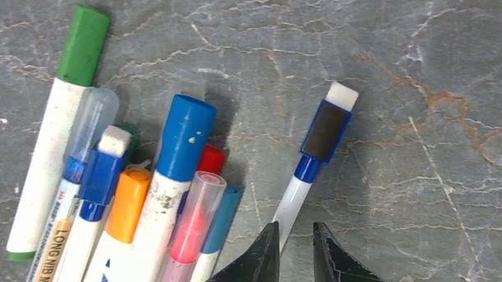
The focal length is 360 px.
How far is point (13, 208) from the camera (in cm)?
17.2
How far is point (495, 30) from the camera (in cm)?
13.5
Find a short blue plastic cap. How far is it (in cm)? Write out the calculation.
Position in the image: (192, 112)
Endpoints: (170, 178), (196, 100)
Size in the image = sqrt((196 - 170)^2 + (178 - 100)^2) = 82 px
Actual size: about 3.1 cm
Distance = focal length * actual size / size in the image = 360 * 3.1 / 82 = 13.6 cm
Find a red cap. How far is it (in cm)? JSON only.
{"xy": [211, 163], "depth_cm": 15.0}
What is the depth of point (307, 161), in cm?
13.7
